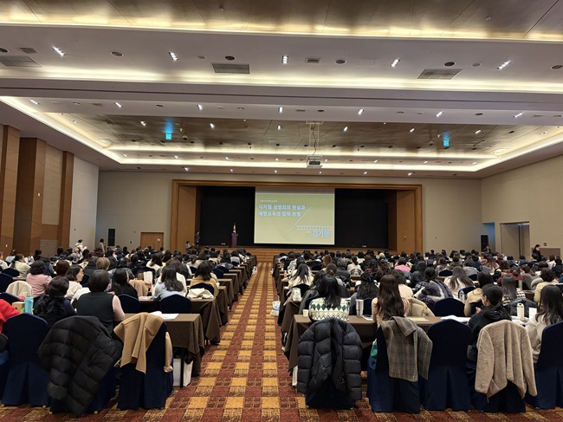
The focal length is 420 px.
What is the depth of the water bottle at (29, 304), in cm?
490.7
